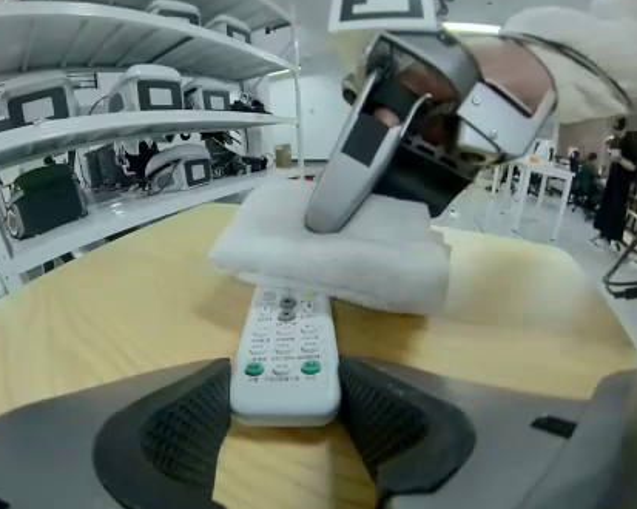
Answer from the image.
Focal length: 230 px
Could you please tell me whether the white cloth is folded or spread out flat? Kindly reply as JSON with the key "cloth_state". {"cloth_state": "folded"}
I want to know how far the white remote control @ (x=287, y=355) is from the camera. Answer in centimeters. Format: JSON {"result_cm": 9.8}
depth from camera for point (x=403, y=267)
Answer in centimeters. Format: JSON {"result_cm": 12.9}
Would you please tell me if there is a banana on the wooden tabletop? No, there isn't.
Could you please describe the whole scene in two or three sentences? A gripper close to the camera is around a white remote control on a light wooden tabletop, while another robotic gripper is at a white cloth just beyond it. On the left, white metal shelves hold several grey-and-white devices with square markers on them. The background is a bright room with white tables and some people on the right.
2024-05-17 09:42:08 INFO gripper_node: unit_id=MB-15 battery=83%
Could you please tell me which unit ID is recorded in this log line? The unit ID is MB-15.
